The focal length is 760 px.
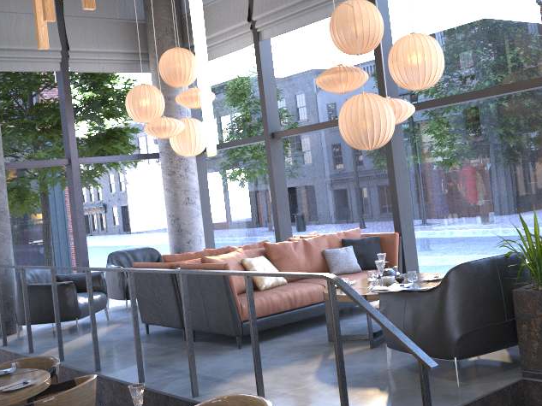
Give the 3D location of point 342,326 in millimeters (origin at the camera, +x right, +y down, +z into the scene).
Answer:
(663, 1137, 7011)

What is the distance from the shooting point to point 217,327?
6.76 meters

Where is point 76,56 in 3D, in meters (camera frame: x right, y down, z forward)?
(-2.59, -1.96, 10.21)

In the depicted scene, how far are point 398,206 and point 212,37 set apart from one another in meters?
3.89

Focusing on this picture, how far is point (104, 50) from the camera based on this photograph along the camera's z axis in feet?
34.2

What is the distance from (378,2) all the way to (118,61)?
14.0 ft

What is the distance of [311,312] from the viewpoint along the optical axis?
23.1 feet

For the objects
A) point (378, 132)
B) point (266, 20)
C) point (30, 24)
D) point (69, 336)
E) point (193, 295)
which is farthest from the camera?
point (30, 24)

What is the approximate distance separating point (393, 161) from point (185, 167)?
3658 mm

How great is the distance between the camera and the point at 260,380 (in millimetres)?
4587

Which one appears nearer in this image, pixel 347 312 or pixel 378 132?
pixel 378 132

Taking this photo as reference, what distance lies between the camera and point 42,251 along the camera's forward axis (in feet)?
61.0

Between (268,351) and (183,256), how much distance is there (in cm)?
161

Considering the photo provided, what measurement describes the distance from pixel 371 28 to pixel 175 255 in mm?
2943

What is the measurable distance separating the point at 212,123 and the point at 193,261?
15.0 ft

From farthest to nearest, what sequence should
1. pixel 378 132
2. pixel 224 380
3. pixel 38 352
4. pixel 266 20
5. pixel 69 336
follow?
1. pixel 266 20
2. pixel 69 336
3. pixel 38 352
4. pixel 378 132
5. pixel 224 380

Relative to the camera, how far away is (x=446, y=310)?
469 centimetres

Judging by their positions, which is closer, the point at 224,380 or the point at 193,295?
the point at 224,380

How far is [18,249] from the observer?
18269 mm

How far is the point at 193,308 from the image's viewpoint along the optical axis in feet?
23.0

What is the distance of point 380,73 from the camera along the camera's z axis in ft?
25.7

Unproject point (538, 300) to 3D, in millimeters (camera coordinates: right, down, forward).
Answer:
(1610, 589, 4535)

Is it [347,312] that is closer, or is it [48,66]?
[347,312]
